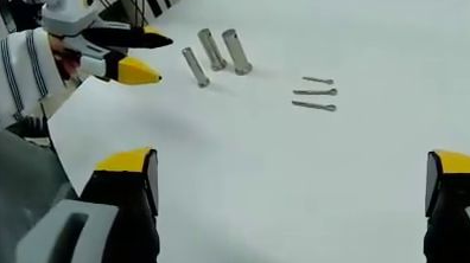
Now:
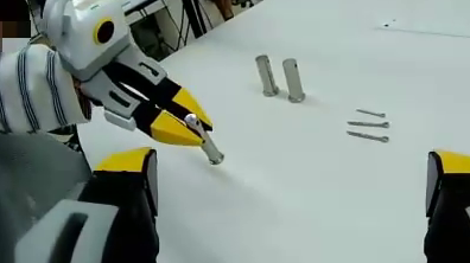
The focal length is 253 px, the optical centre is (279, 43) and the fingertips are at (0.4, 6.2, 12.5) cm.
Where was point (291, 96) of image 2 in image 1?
[237, 68]
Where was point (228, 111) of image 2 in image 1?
[175, 90]
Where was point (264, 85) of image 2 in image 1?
[210, 60]
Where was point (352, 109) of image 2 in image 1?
[299, 77]
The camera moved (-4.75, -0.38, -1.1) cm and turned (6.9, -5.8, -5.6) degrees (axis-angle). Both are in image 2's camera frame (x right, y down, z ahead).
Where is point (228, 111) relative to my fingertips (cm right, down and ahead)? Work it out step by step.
Match in image 1: (175, 90)
Lens distortion: too large to triangulate
Depth by eye ≈ 37.1 cm
Right of the camera ≈ -7.9 cm
Down from the camera ≈ 10.5 cm
Offset = (right, down, depth) - fingertips = (-7.9, 10.5, 37.1) - (0.4, 6.2, 12.5) = (-8.3, 4.3, 24.6) cm
Between the fingers? no
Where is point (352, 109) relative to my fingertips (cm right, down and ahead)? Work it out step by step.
Match in image 1: (299, 77)
Lens distortion: too large to triangulate
Depth by eye ≈ 32.1 cm
Right of the camera ≈ 9.8 cm
Down from the camera ≈ 8.8 cm
Offset = (right, down, depth) - fingertips = (9.8, 8.8, 32.1) - (0.4, 6.2, 12.5) = (9.4, 2.6, 19.6) cm
Between the fingers? no
